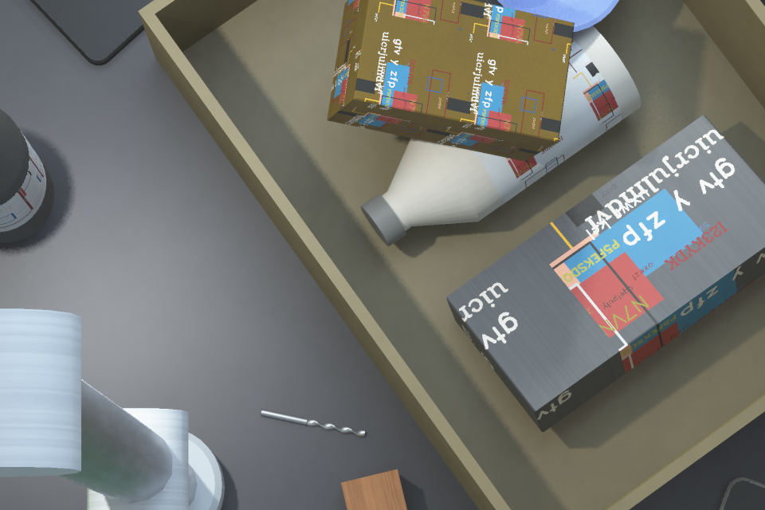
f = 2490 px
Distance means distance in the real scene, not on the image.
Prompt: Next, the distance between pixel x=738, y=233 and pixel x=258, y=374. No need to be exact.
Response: 1 foot

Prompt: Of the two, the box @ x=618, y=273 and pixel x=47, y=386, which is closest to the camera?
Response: pixel x=47, y=386

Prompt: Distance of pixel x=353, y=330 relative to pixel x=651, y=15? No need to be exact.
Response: 1 foot

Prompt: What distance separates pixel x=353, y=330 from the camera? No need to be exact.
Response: 5 feet

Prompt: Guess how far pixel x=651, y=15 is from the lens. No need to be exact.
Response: 5 feet

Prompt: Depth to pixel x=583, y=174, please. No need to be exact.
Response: 5 feet

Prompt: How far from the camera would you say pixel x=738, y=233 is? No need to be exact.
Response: 5 feet

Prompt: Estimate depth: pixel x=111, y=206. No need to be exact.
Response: 5 feet

